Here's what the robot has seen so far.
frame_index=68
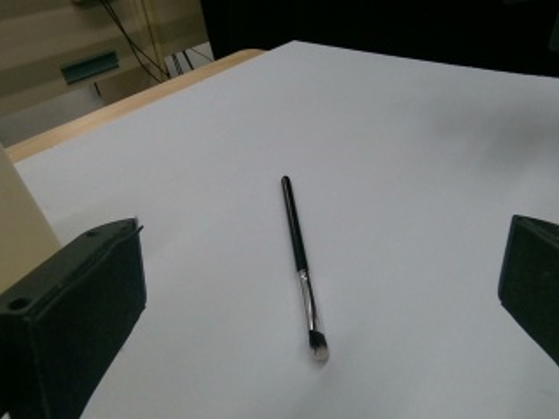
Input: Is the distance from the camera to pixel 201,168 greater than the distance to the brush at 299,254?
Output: Yep.
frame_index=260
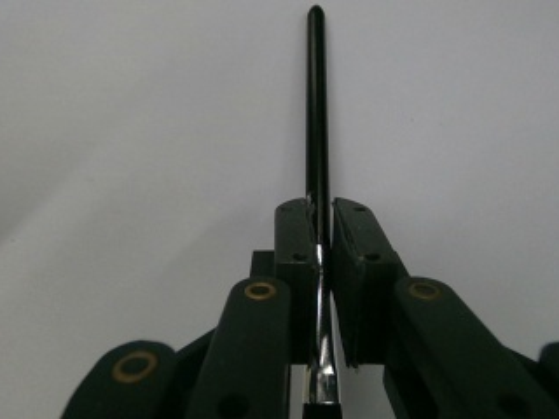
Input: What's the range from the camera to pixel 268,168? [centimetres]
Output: 13.1 centimeters.
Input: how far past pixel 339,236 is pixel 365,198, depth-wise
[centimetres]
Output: 3.8 centimeters.
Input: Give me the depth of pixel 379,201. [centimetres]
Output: 12.5 centimeters.
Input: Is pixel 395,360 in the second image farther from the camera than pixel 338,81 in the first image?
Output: Nope.
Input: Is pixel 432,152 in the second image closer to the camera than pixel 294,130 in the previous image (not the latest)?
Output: Yep.
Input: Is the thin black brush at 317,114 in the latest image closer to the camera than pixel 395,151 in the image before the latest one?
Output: Yep.
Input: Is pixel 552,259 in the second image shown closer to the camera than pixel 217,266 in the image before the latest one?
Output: Yep.
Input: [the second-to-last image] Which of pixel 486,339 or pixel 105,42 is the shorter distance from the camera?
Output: Pixel 486,339.
